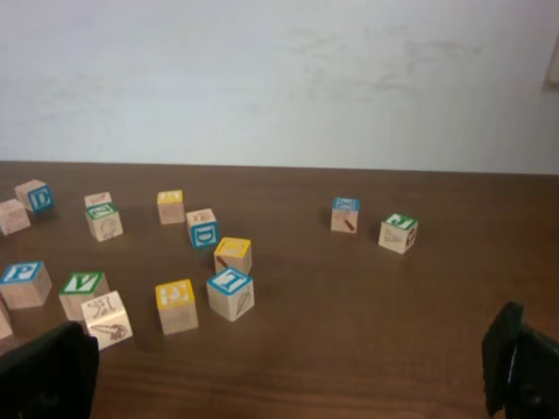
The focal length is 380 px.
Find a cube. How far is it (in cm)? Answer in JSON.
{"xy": [231, 284], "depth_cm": 32.8}
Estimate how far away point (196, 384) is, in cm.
27.7
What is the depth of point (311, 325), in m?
0.326
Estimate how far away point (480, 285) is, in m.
0.367
